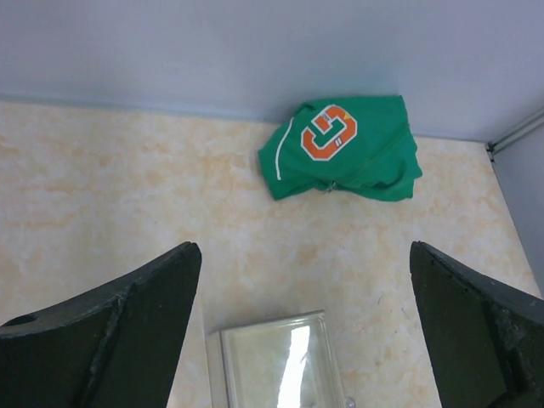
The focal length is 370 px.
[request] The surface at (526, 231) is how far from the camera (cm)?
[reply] 83.7
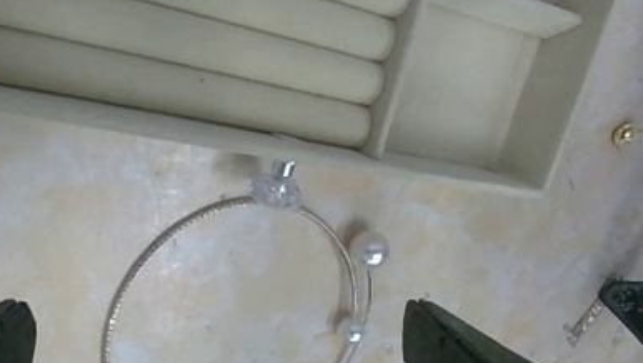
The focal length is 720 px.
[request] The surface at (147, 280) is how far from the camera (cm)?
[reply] 24.1
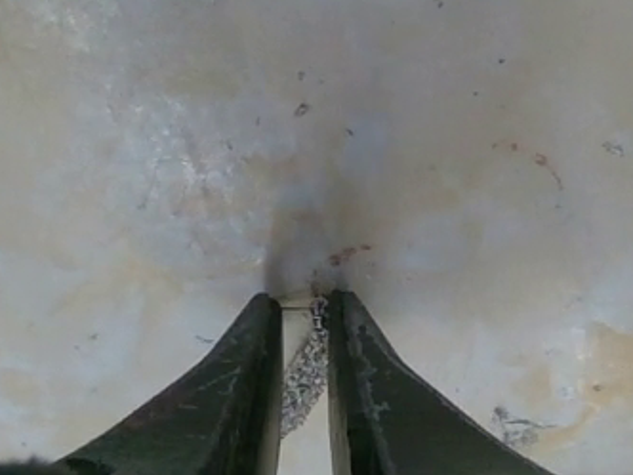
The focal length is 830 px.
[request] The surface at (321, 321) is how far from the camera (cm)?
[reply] 15.3
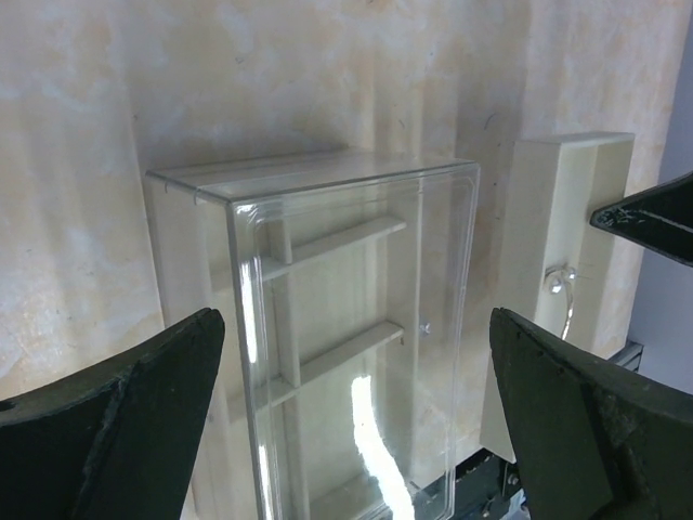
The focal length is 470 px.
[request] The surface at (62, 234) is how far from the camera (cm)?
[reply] 22.2
